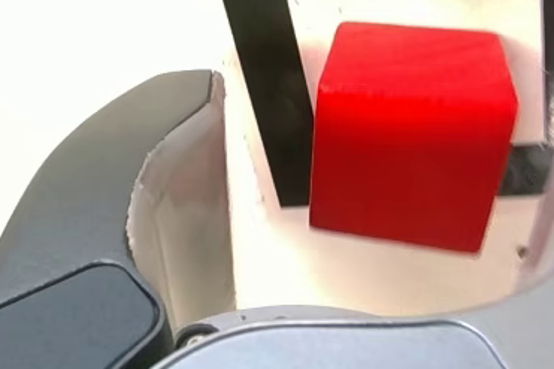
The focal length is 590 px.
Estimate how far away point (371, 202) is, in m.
0.13
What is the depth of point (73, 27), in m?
0.18
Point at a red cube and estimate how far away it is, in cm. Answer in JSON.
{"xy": [411, 136], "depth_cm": 12.1}
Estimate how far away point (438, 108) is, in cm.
11.8
